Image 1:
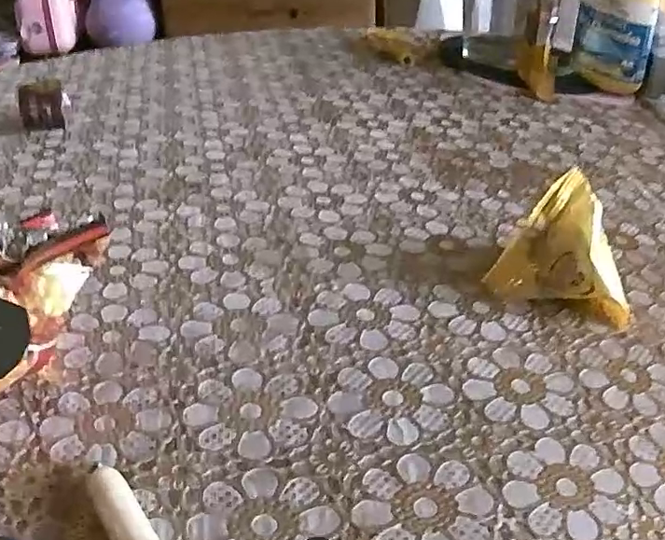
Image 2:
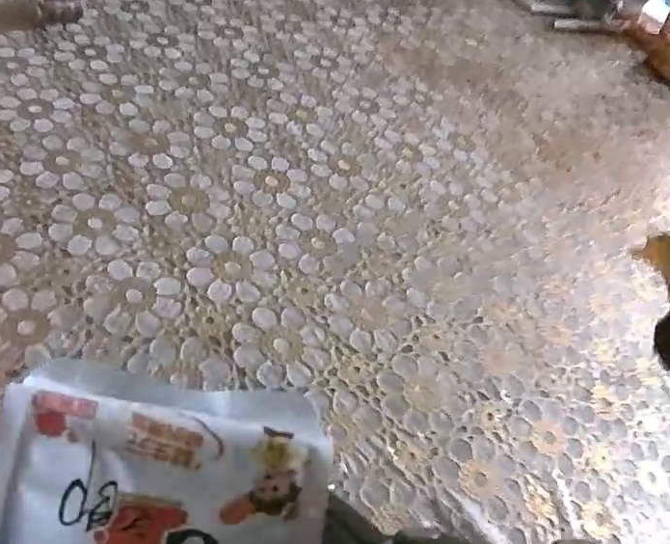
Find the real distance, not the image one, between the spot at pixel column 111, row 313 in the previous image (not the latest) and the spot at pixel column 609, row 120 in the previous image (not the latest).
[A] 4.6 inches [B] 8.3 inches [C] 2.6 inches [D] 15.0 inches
D
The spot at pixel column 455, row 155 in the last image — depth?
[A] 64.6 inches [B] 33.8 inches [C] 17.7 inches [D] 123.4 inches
C
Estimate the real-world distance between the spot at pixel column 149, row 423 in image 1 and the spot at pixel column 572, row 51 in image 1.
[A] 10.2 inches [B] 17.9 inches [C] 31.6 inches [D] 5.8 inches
B
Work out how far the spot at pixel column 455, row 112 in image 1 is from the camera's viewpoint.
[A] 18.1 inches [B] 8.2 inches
A
